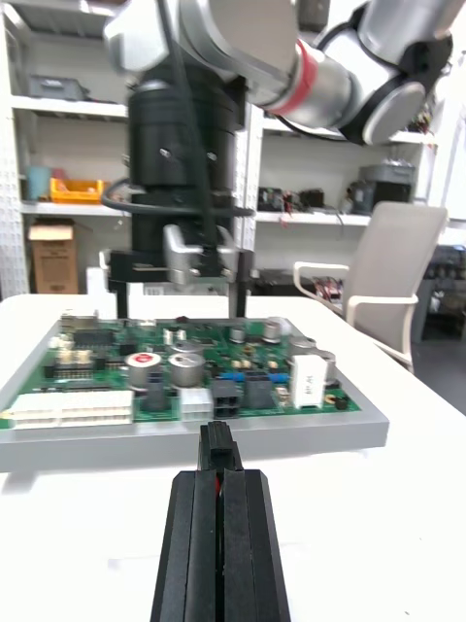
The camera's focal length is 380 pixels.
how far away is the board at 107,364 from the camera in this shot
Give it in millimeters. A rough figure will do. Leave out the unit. 224
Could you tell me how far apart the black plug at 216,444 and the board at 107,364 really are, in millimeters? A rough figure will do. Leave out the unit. 126
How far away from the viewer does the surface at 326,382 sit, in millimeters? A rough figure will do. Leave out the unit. 210
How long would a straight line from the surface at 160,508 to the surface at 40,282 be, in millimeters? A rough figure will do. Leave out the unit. 2408
